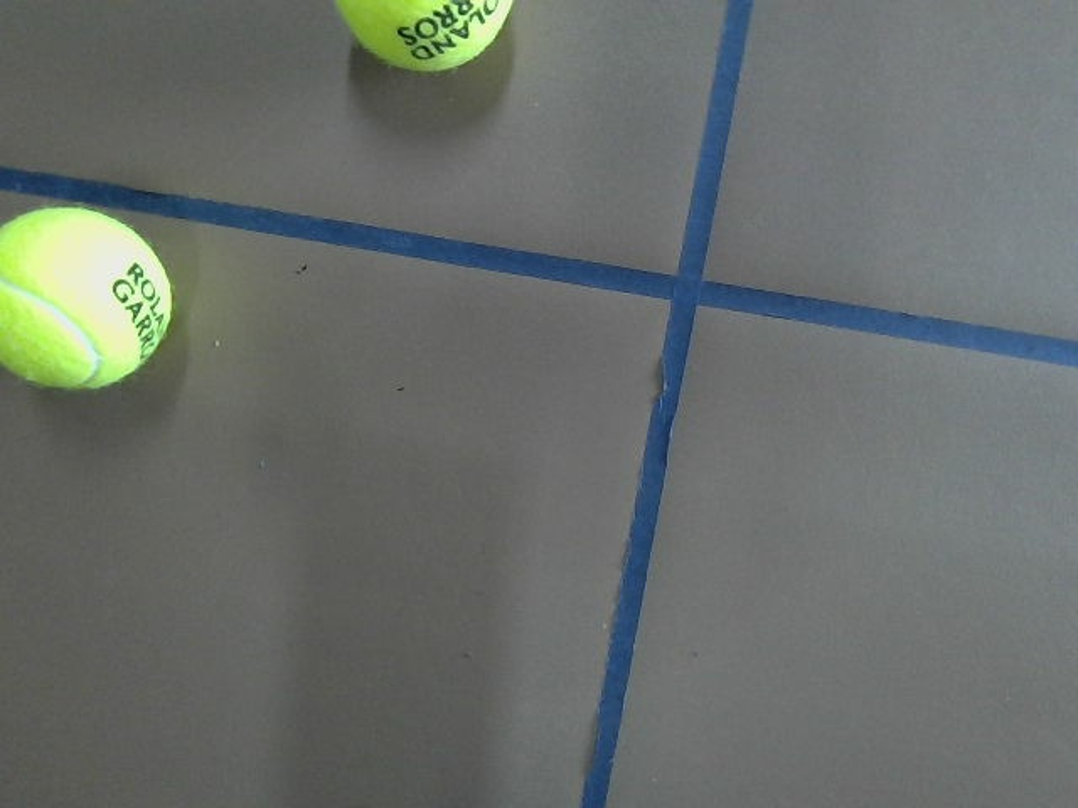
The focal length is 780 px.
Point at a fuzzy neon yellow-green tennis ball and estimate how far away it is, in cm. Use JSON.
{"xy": [85, 287], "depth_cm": 27.5}
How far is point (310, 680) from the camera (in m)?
0.33
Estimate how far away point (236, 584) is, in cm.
33.2
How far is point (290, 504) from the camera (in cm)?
33.0
